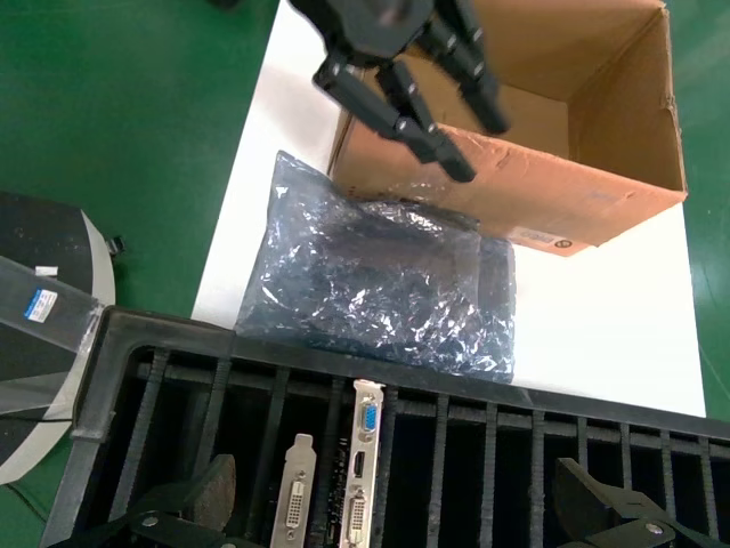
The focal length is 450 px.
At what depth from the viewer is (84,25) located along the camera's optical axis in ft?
4.073

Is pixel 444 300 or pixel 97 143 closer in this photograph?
pixel 444 300

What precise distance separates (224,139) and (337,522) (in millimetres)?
1153

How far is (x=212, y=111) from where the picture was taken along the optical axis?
1.247 meters

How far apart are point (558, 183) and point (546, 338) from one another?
19.0 cm

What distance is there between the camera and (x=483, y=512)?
12.19 inches

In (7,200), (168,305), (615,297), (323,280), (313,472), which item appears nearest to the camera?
(313,472)

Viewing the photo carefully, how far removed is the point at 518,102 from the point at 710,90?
1930mm

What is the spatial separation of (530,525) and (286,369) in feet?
0.682

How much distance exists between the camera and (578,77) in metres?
0.571

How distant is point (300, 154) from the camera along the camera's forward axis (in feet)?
1.645

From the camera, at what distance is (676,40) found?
196.6cm

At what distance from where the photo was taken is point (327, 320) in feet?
1.363

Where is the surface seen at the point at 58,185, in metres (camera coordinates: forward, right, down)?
(1.092, -0.762, -0.226)

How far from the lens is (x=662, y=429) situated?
1.141 ft

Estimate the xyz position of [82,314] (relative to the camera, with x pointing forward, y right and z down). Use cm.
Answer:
(79.4, -51.0, 6.7)

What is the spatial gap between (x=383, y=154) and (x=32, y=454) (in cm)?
81.9

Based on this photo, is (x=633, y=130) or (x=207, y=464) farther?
(x=633, y=130)

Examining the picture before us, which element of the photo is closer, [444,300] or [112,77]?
[444,300]

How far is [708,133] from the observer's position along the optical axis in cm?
183.2

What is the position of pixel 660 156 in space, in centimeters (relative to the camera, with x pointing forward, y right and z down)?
(43.3, 28.8, -11.8)

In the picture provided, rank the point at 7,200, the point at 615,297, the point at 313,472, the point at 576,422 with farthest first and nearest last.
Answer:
the point at 7,200 → the point at 615,297 → the point at 576,422 → the point at 313,472

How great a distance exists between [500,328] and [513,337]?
0.024 m
